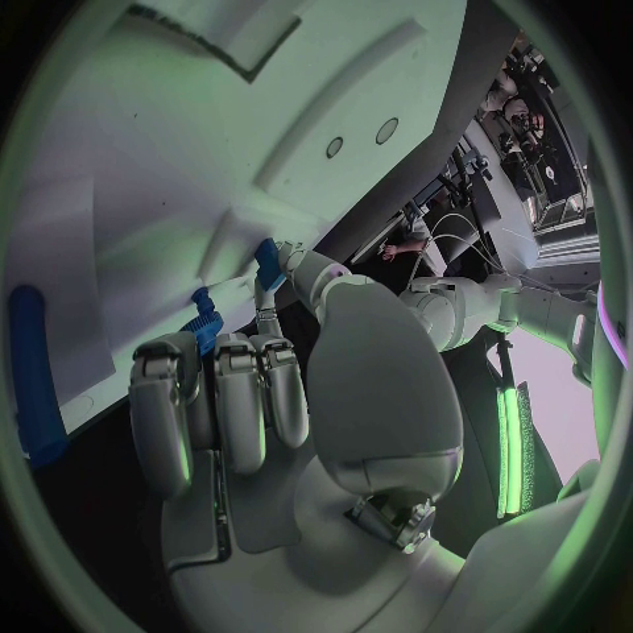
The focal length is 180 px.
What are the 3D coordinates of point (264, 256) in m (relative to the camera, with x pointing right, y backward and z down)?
(-0.036, -0.127, -0.036)

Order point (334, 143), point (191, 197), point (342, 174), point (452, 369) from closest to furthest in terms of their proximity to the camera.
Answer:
point (191, 197)
point (334, 143)
point (342, 174)
point (452, 369)

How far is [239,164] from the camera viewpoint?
0.07 meters

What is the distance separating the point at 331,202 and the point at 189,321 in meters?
0.16

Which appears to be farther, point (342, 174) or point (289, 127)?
point (342, 174)

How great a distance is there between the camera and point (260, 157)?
0.232ft

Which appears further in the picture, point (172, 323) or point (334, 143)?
point (172, 323)

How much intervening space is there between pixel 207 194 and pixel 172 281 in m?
0.05

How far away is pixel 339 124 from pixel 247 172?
5.2 cm

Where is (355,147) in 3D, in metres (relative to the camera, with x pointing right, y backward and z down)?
(0.029, -0.095, -0.090)

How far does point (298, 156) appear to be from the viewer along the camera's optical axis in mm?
76

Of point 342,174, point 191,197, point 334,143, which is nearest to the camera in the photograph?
point 191,197

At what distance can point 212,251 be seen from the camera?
96 mm

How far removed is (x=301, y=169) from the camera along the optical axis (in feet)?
0.28

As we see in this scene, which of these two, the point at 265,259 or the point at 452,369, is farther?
the point at 452,369

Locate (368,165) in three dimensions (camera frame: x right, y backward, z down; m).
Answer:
(0.049, -0.129, -0.106)

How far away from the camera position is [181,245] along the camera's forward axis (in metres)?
0.08

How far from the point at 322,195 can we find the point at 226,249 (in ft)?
0.26

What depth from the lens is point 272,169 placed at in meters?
0.08

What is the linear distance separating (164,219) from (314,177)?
8.7 cm

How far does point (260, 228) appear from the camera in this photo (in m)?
0.11

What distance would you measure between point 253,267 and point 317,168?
3.35 inches

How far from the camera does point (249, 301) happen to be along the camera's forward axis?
238 millimetres
